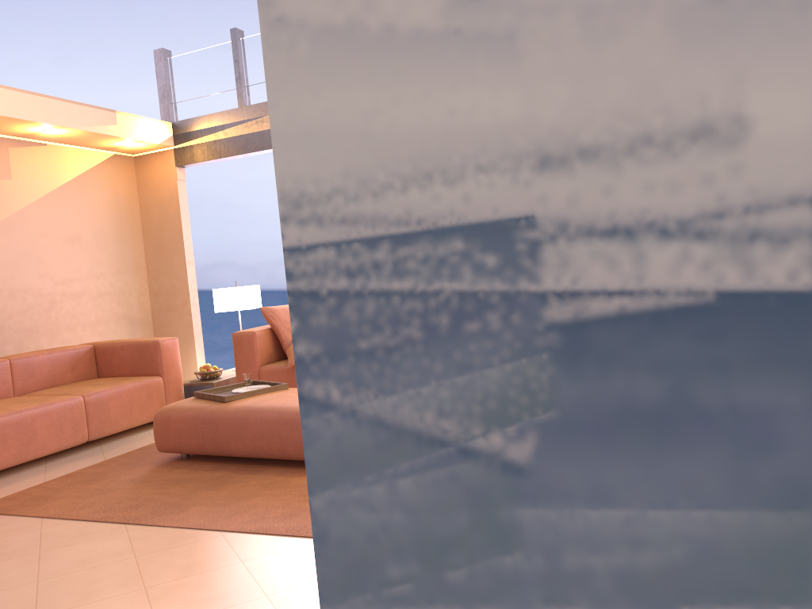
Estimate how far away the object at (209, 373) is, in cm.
588.6
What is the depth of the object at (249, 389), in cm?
438.2
